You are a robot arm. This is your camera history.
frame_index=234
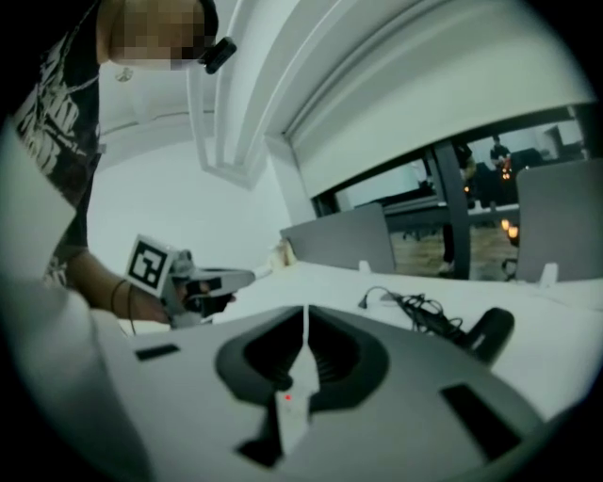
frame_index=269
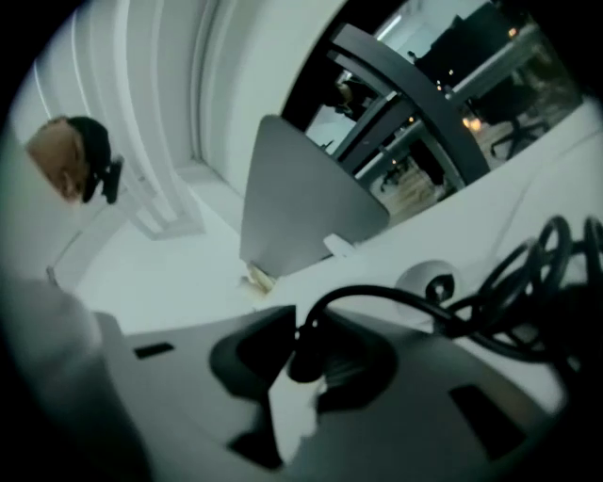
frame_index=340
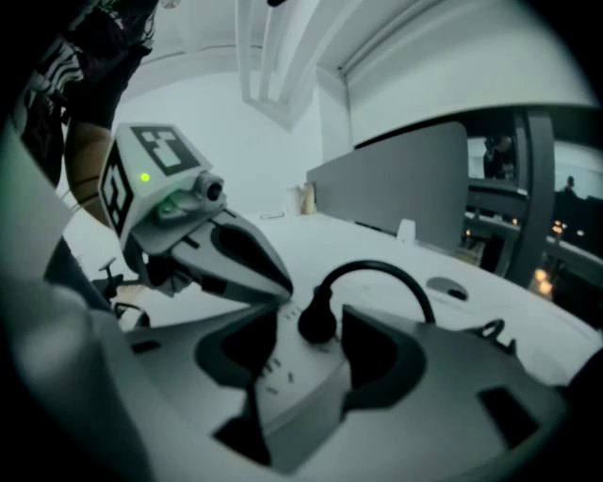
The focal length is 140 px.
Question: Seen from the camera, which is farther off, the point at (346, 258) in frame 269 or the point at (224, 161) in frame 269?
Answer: point at (224, 161) in frame 269

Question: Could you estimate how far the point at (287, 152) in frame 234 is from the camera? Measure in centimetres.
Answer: 107.2

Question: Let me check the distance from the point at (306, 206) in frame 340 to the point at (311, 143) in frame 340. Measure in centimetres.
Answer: 51.6

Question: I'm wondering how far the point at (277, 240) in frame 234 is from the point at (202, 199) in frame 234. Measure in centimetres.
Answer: 102.8

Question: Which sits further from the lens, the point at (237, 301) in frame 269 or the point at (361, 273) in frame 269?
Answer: point at (237, 301) in frame 269

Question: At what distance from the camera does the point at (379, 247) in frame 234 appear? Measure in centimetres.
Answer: 42.4

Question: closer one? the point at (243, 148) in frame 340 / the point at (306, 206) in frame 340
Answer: point at (306, 206) in frame 340

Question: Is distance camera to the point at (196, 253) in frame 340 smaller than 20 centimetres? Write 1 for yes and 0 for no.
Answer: 1

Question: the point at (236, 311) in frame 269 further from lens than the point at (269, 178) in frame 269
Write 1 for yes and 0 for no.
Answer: 1

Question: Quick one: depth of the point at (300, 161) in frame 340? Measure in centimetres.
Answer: 119.7

